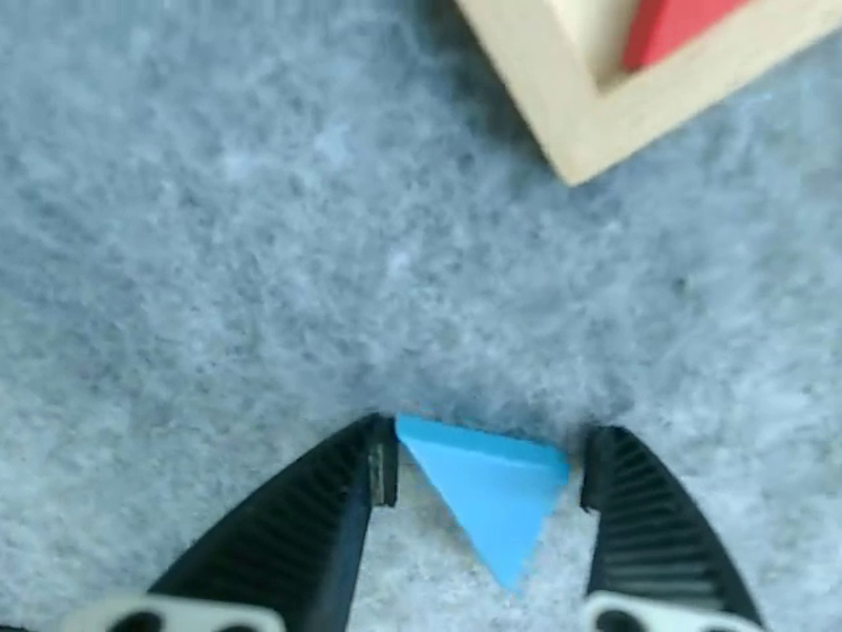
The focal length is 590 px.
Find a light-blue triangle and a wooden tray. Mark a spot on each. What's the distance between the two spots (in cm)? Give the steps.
Light-blue triangle: at (501, 483), depth ≈ 10.9 cm
Wooden tray: at (592, 112), depth ≈ 8.2 cm
Offset in the image plane ≈ 6.0 cm
Depth offset = 10.9 − 8.2 = 2.7 cm
Total distance = √(offset in the image plane² + depth offset²) = √(6.0² + 2.7²) = 6.6 cm
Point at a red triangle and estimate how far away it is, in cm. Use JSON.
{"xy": [665, 25], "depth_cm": 7.7}
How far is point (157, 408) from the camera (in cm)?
11.6
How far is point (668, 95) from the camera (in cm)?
8.1
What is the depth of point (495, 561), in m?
0.120
